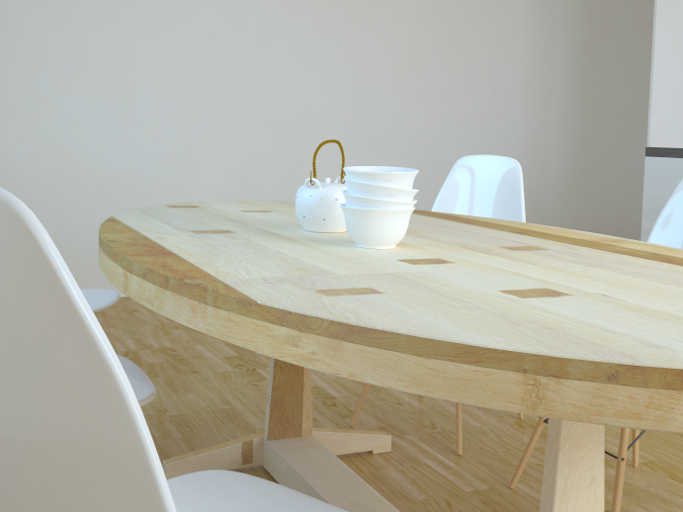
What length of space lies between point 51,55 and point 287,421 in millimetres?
3016

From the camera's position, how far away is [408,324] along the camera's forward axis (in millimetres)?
1037

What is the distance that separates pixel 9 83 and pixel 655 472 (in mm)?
3698

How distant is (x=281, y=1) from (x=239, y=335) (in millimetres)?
4285

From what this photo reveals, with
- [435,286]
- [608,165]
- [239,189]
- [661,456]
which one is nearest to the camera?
[435,286]

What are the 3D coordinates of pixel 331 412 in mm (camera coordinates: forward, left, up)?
(3059, 32, -534)

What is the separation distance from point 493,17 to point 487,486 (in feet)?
13.2

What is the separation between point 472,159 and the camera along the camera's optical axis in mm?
3121

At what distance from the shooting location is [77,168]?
4.83m

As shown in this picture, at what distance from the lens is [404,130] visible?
559cm

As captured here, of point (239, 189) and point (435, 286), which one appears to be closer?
point (435, 286)

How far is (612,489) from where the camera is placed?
8.03 feet

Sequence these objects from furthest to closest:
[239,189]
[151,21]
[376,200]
[239,189]
[151,21]
[376,200]

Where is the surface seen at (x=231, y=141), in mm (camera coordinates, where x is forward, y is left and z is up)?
(5146, 646, 673)

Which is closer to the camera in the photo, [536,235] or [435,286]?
[435,286]

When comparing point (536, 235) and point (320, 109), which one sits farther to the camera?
point (320, 109)

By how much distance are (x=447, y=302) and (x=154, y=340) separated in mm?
3022

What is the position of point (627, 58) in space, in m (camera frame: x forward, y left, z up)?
(6.23, -2.09, 1.44)

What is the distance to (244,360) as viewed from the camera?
3.72m

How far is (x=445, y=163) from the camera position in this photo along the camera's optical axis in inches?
226

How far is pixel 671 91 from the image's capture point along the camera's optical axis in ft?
15.4

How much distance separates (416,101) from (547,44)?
110 centimetres

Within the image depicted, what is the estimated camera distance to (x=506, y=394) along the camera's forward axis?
36.9 inches
